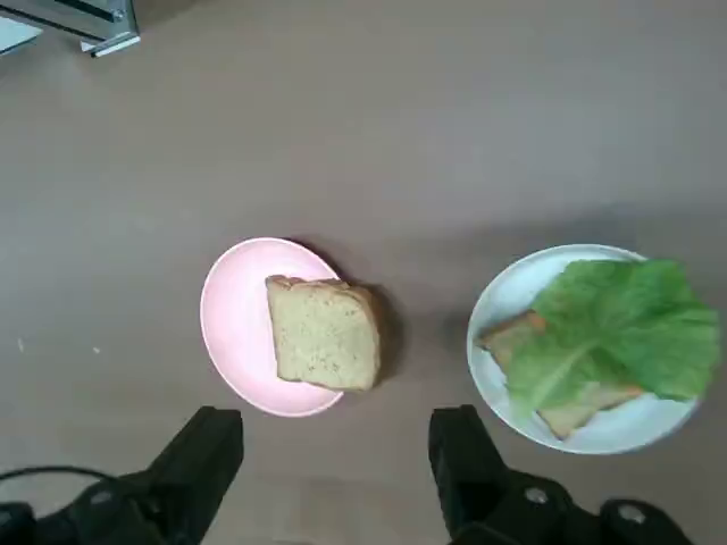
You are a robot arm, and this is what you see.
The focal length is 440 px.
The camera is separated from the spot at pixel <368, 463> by 19.4 in.
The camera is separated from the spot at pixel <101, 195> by 22.3 in.
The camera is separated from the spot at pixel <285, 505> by 21.8 in.
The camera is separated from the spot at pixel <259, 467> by 21.9 in.
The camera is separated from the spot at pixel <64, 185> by 23.2 in.
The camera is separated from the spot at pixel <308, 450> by 20.5 in.
